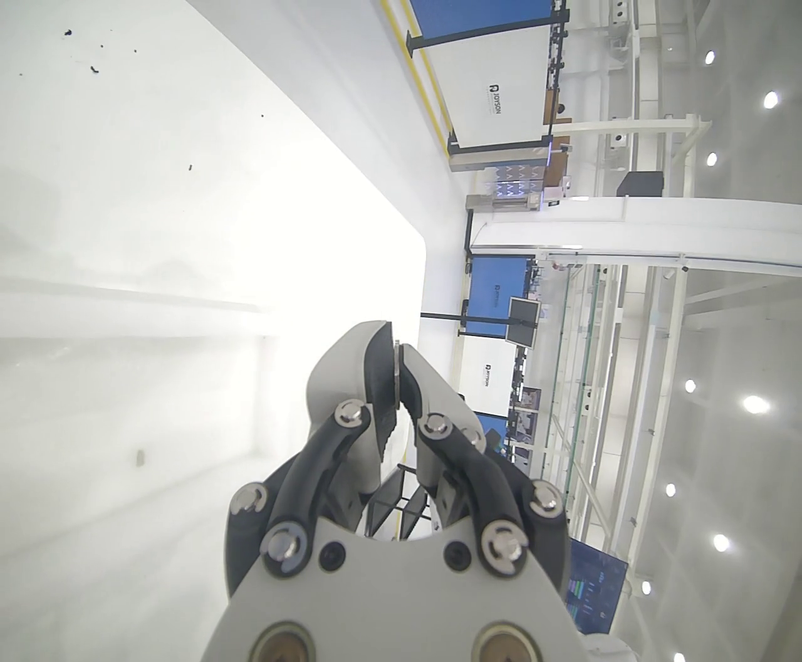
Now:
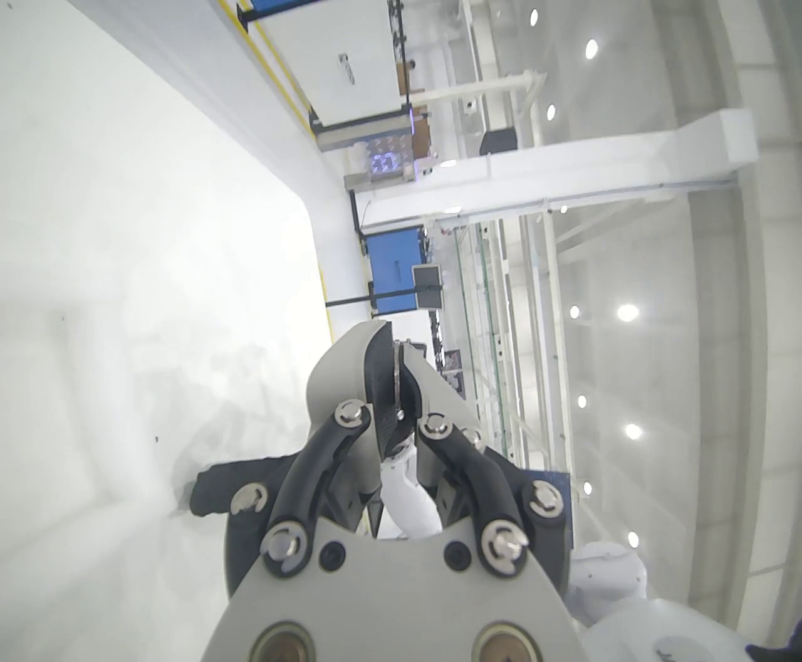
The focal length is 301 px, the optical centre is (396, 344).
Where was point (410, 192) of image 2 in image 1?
[530, 220]
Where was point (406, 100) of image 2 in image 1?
[548, 131]
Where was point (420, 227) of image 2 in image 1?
[531, 256]
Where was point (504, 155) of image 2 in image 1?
[645, 199]
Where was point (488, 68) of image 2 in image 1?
[647, 104]
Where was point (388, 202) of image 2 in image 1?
[504, 227]
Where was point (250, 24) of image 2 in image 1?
[416, 50]
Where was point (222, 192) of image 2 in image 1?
[366, 240]
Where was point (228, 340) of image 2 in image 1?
hidden
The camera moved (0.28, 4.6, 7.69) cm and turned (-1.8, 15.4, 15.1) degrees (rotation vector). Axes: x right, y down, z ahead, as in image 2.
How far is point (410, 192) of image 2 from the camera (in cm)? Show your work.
Match in image 1: (530, 220)
Lens distortion: small
Without the rotation = (530, 220) rotated by (1.8, -15.4, -15.1) degrees = (408, 198)
Parallax in y = 198 - 192 = 6 px, too small to triangulate
Estimated depth ≈ 437.2 cm
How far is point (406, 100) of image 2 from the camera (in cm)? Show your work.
Match in image 1: (548, 131)
Lens distortion: too large to triangulate
Estimated depth ≈ 311.6 cm
